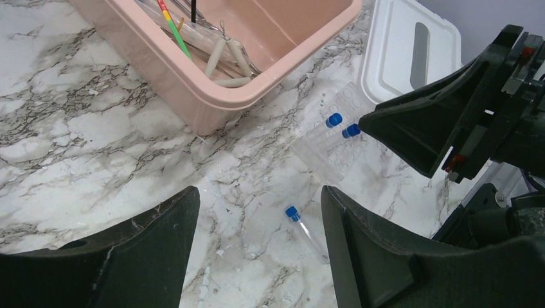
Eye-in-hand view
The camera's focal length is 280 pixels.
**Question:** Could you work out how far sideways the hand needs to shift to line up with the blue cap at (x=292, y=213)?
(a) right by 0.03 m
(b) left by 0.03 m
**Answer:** (a) right by 0.03 m

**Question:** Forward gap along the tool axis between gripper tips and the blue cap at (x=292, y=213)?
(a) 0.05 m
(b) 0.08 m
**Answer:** (b) 0.08 m

